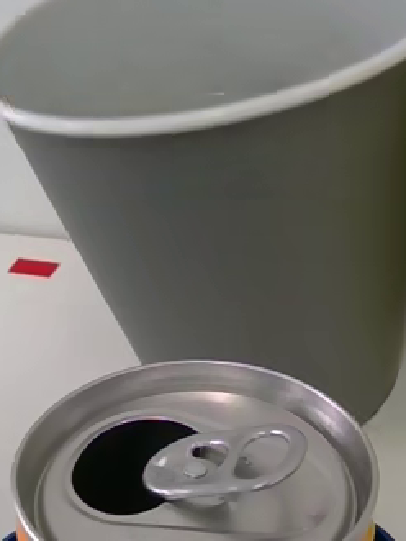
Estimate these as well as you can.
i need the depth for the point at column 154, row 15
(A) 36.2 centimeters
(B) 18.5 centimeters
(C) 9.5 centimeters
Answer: (A) 36.2 centimeters
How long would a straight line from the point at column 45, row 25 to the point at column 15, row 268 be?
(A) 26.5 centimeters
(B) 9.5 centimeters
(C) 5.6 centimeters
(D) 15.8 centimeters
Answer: (A) 26.5 centimeters
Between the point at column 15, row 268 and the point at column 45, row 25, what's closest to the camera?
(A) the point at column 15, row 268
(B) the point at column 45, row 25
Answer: (B) the point at column 45, row 25
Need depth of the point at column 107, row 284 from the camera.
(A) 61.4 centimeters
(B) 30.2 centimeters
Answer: (B) 30.2 centimeters
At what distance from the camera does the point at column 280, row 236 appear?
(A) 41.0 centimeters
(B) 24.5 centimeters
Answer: (B) 24.5 centimeters
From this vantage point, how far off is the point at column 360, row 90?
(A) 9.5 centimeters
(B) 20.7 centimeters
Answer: (B) 20.7 centimeters
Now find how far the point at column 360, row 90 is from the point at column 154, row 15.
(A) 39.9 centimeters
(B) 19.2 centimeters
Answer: (B) 19.2 centimeters
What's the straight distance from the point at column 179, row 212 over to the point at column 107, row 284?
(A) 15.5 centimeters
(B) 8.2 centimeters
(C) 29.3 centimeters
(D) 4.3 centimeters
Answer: (B) 8.2 centimeters
